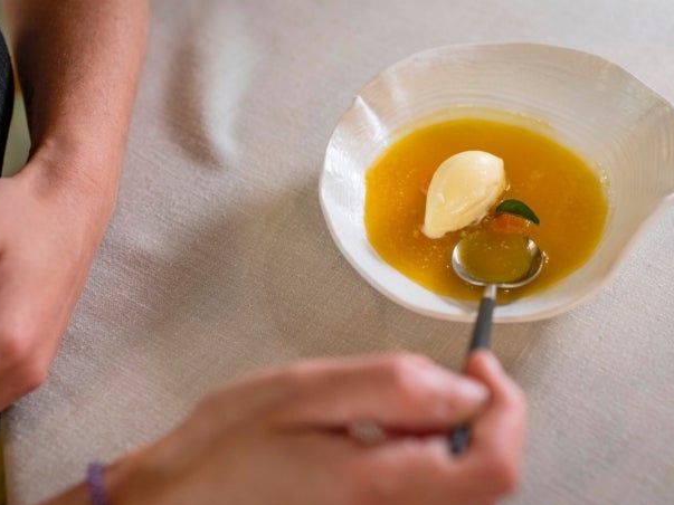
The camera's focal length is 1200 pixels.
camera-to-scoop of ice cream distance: 54.6 cm
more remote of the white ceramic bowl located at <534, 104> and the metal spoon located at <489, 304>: the white ceramic bowl
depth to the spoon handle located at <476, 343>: 46.5 cm
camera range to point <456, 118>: 59.2 cm
